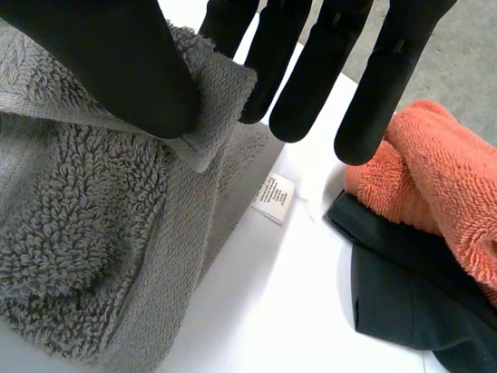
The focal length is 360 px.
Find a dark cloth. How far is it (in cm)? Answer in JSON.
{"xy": [410, 300], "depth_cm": 21.3}
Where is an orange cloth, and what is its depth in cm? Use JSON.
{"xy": [446, 183], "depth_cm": 17.9}
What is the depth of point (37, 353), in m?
0.126
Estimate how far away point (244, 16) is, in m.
0.129
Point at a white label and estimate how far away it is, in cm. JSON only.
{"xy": [271, 199], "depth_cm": 24.9}
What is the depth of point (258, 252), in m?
0.211
